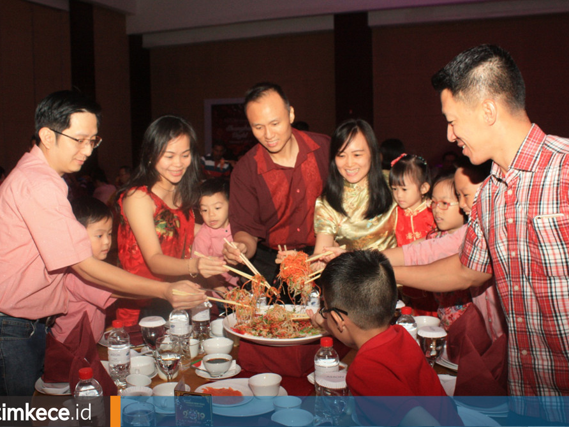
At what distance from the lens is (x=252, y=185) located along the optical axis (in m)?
2.99

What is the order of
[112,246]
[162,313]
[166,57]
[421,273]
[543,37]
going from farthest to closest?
[166,57], [543,37], [112,246], [162,313], [421,273]

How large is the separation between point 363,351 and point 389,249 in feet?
3.83

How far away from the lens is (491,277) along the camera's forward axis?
197 cm

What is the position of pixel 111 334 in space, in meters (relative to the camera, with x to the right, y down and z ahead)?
(-0.63, 0.44, 1.84)

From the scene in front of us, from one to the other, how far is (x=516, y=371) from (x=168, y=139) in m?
1.88

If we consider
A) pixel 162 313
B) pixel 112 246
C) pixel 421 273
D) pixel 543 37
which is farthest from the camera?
pixel 543 37

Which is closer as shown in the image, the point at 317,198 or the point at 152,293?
the point at 152,293

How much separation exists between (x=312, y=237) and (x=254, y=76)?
298 inches

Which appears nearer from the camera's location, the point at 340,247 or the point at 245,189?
the point at 340,247

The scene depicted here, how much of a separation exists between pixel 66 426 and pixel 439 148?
8.15 metres

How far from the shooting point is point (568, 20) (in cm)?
805

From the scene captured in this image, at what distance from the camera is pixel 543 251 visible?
5.02ft

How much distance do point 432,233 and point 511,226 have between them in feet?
3.95

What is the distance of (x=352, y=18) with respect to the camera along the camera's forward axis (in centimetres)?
868

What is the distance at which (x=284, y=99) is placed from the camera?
2808 millimetres

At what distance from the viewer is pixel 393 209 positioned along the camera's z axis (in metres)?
2.85

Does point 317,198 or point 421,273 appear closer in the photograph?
point 421,273

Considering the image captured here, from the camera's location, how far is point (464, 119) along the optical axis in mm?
1600

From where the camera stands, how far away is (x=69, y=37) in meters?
9.36

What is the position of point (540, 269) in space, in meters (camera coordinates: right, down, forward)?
(0.76, 0.17, 1.55)

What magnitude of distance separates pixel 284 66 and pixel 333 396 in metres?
8.82

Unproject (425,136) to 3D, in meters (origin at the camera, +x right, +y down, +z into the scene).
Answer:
(2.40, -1.31, 8.85)
